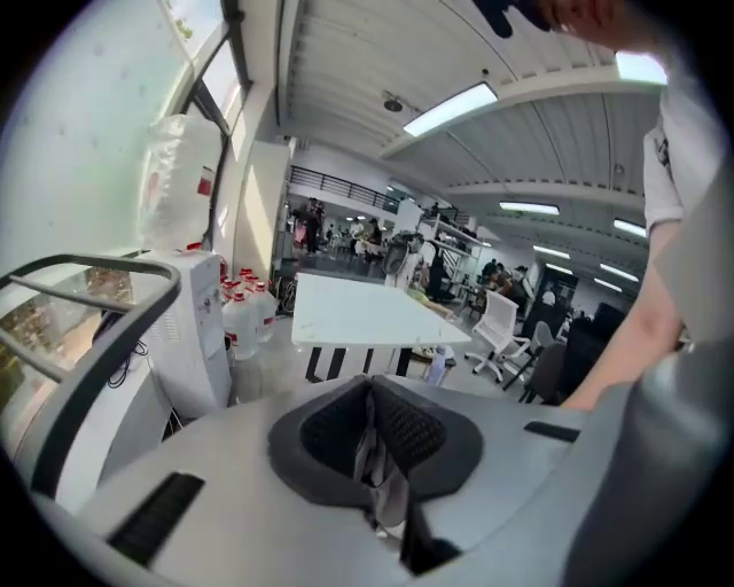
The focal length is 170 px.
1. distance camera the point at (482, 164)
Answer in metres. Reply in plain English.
The point at (482, 164) appears at a camera distance of 2.26 m.
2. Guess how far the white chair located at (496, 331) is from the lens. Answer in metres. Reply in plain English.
From the viewpoint of this photo, the white chair located at (496, 331) is 1.53 m away.
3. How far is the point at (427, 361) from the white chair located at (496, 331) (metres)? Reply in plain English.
distance from the point at (427, 361) to the white chair located at (496, 331) is roughly 1.06 m
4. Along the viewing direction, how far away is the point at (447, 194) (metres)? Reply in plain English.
From the viewpoint of this photo, the point at (447, 194) is 3.73 m away.
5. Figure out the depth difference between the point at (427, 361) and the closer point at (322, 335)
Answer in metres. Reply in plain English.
The depth offset of the point at (427, 361) relative to the point at (322, 335) is 0.58 m.
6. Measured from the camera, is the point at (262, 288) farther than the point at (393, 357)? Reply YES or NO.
NO.
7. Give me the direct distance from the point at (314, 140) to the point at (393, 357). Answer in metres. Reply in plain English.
Measured point to point, the point at (314, 140) and the point at (393, 357) are 3.63 m apart.
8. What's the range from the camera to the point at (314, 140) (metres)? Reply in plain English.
Looking through the camera, the point at (314, 140) is about 2.38 m away.
